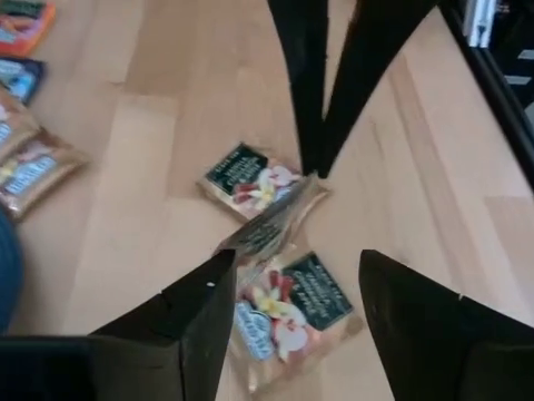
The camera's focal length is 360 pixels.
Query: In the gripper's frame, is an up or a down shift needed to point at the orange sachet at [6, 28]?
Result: Up
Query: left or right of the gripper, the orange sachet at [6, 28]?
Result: Left
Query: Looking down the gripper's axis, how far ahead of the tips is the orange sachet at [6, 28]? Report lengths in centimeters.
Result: 24.9 centimeters
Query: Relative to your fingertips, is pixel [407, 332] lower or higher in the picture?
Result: Lower
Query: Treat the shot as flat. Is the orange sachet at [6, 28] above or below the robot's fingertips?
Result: Above
